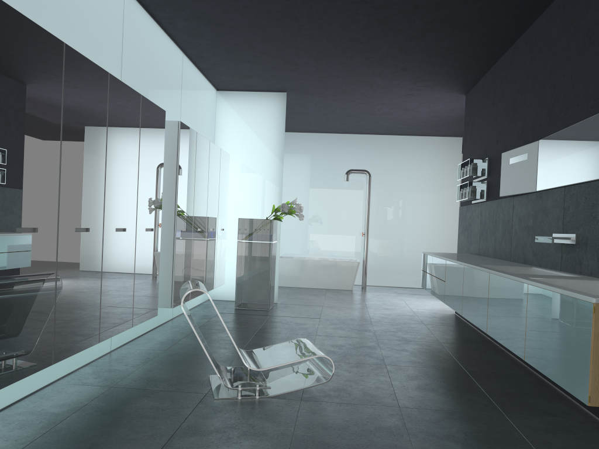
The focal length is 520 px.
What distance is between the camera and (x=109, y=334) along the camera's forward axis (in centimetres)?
445

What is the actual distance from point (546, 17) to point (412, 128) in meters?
6.61

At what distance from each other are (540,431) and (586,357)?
1.28 meters

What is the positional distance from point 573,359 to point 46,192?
3354mm

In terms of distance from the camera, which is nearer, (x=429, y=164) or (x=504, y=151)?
(x=504, y=151)

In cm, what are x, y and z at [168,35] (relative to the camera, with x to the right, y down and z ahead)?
(-169, -257, 667)

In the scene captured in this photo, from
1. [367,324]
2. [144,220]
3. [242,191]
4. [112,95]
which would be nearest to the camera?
[112,95]

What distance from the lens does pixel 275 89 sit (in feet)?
29.8

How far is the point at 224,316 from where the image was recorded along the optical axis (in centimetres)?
777

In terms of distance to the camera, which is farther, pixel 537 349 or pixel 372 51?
pixel 372 51

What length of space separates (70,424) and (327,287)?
342 inches

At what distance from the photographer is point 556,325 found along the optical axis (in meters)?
3.09

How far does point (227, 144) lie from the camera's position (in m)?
9.32

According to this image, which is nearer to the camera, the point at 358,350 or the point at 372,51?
the point at 358,350

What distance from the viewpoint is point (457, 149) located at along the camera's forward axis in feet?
41.8

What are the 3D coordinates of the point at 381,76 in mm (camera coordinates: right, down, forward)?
(1278, -2481, 8062)

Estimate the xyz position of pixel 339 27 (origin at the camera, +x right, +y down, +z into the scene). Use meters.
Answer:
(0.48, -2.49, 6.19)

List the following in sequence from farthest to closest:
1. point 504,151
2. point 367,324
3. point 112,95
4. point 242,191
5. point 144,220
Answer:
point 242,191 → point 367,324 → point 504,151 → point 144,220 → point 112,95

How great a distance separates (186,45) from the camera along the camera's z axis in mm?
7041

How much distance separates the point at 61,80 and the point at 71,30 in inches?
43.8

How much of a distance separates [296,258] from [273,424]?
843 centimetres

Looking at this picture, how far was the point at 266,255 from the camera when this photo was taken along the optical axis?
848 centimetres

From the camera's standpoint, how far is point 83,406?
380 cm
